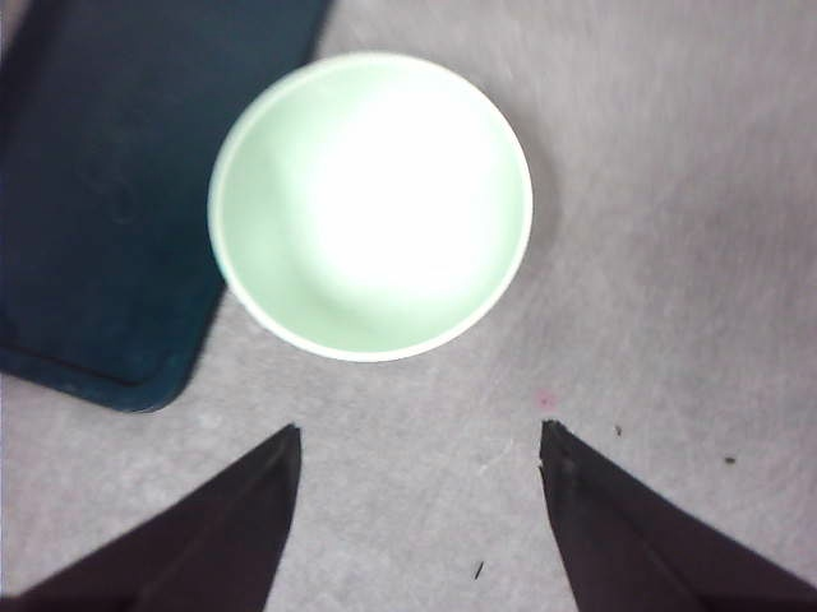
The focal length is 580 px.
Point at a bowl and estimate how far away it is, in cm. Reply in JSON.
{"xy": [370, 207], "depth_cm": 30.6}
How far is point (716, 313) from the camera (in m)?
0.289
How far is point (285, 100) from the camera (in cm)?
26.3
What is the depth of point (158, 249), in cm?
29.7
